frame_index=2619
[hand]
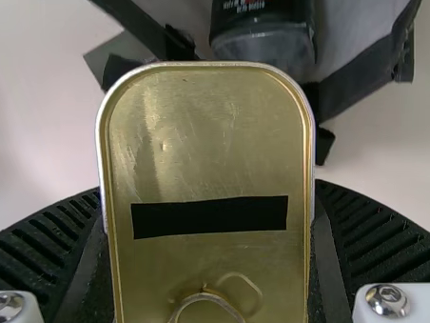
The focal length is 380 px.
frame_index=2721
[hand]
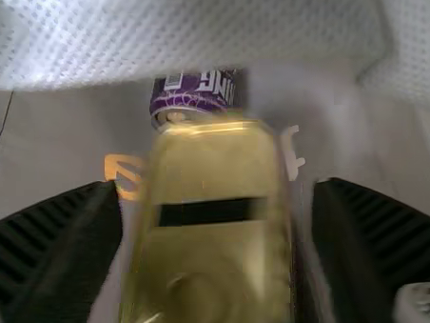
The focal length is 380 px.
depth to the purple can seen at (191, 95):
0.23 metres
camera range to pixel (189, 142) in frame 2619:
0.10 metres
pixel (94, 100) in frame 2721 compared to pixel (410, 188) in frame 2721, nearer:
pixel (410, 188) in frame 2721
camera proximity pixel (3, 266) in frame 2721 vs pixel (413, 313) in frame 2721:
pixel (413, 313) in frame 2721
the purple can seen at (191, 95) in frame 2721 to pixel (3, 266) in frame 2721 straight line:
0.16 metres
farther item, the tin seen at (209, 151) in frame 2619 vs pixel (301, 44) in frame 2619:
pixel (301, 44) in frame 2619
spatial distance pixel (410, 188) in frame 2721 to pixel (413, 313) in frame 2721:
0.20 metres
